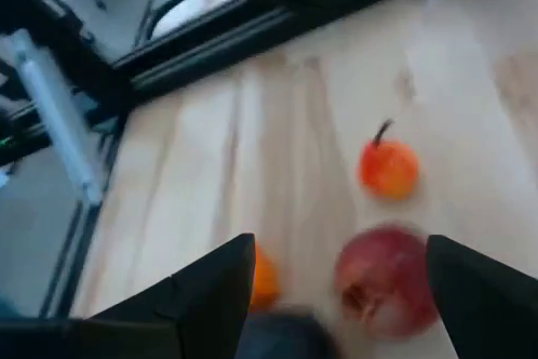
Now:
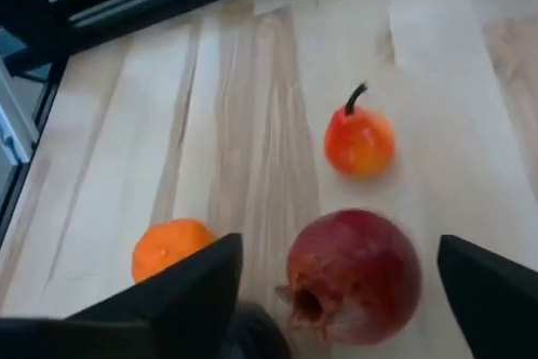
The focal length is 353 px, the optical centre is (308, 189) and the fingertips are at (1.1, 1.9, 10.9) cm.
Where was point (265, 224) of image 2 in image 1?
[310, 242]
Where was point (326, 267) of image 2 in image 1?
[365, 273]
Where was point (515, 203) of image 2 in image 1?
[529, 214]
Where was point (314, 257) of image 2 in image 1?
[356, 265]
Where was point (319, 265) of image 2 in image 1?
[359, 272]
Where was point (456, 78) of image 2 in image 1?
[469, 110]
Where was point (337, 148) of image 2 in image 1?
[369, 174]
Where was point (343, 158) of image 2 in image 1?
[374, 182]
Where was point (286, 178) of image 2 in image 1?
[326, 204]
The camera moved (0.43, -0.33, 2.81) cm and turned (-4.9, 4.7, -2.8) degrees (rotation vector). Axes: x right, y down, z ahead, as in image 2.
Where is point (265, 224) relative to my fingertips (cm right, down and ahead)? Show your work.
Same point in image 1: (310, 242)
Lens distortion: small
With the camera's turn undone = (310, 242) rotated by (4.9, -4.7, 2.8) degrees = (279, 211)
Disparity in x = 279 − 265 = 14 px
Pixels from centre = 279 − 308 = -29 px
Depth = (focal length × move right − pixels from centre × move ahead) / disparity = (353 × 0.43 − (-29) × 2.81) / 14 = (151.79 − (-81.49)) / 14 = 233.28 / 14 = 16.7 cm
Right of the camera = (x − centre x) × depth / focal length = (265 − 308) × 16.7 / 353 = -2.0 cm
Down from the camera = (y − centre y) × depth / focal length = (224 − 189) × 16.7 / 353 = 1.7 cm
Offset = (right, down, depth) − fingertips = (-2.0, 1.7, 16.7) − (1.1, 1.9, 10.9) = (-3.1, -0.2, 5.8) cm
If I closed now, would that point be between the fingertips? no
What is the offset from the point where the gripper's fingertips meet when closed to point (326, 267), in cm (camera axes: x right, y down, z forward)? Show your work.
Same point in image 1: (365, 273)
Lens distortion: small
With the camera's turn undone = (365, 273) rotated by (4.9, -4.7, 2.8) degrees = (332, 243)
Disparity in y = 243 − 267 = -24 px
Pixels from centre = 243 − 189 = 54 px
Depth = (focal length × move down − pixels from centre × move ahead) / disparity = (353 × (-0.33) − 54 × 2.81) / (-24) = (-116.49 − 151.74) / (-24) = -268.23 / (-24) = 11.2 cm
Right of the camera = (x − centre x) × depth / focal length = (326 − 308) × 11.2 / 353 = 0.6 cm
Down from the camera = (y − centre y) × depth / focal length = (267 − 189) × 11.2 / 353 = 2.5 cm
Offset = (right, down, depth) − fingertips = (0.6, 2.5, 11.2) − (1.1, 1.9, 10.9) = (-0.5, 0.6, 0.3) cm
If I closed now, would that point be between the fingertips? yes
